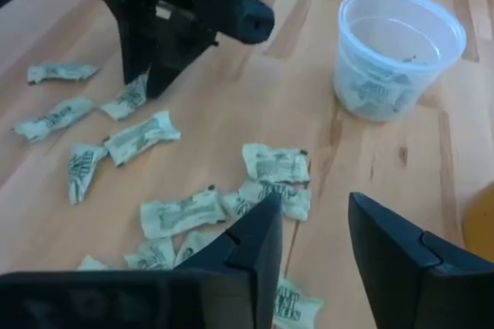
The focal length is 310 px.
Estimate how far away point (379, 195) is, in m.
0.262
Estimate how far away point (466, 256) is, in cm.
6.1
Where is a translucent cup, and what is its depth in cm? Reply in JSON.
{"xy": [401, 34], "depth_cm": 29.9}
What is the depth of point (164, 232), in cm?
21.9
